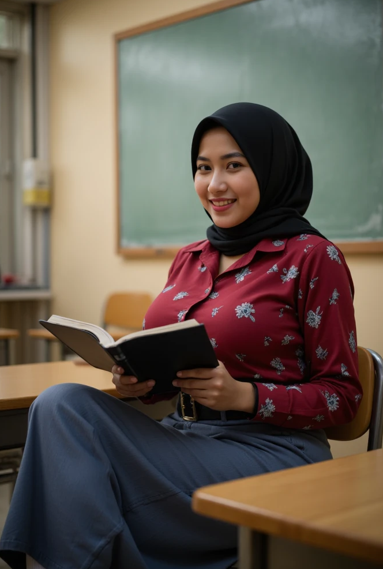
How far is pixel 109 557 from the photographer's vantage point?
3.62ft

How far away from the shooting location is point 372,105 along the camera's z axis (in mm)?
2939

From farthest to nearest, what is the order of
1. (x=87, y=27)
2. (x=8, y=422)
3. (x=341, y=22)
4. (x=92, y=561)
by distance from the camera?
(x=87, y=27) > (x=341, y=22) > (x=8, y=422) > (x=92, y=561)

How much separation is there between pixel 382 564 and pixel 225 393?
632mm

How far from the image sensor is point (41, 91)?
16.8 feet

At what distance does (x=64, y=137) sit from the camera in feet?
16.4

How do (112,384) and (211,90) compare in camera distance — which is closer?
(112,384)

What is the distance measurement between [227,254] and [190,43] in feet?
8.55

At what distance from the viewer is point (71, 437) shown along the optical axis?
117 cm

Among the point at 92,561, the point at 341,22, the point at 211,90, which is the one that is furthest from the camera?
the point at 211,90

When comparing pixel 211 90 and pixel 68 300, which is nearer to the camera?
pixel 211 90

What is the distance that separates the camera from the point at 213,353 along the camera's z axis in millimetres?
1215

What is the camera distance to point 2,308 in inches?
201

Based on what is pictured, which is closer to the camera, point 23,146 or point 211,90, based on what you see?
point 211,90

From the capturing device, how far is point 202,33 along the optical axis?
3837 millimetres

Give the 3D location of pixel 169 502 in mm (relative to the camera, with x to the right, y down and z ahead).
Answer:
(-41, 400, 1243)

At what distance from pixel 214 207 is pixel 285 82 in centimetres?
191

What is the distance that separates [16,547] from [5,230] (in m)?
4.36

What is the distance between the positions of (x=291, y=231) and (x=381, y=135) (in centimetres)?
156

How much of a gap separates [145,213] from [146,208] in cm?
3

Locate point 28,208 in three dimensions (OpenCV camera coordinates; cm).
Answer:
(-124, -58, 517)

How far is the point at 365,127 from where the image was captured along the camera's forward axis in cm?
297

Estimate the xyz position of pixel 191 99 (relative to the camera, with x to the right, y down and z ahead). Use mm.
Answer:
(2, -1075, 3920)
